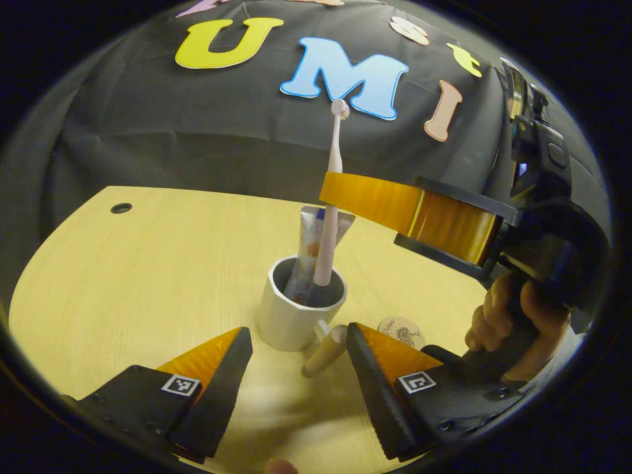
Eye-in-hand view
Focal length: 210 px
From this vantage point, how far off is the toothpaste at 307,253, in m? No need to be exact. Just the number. 0.20
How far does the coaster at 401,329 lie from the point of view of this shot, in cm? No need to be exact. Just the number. 30
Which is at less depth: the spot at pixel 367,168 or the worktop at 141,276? worktop at 141,276
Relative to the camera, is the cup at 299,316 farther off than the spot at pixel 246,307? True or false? False.
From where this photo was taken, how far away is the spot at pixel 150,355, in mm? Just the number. 137
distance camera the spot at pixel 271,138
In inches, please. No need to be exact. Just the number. 21
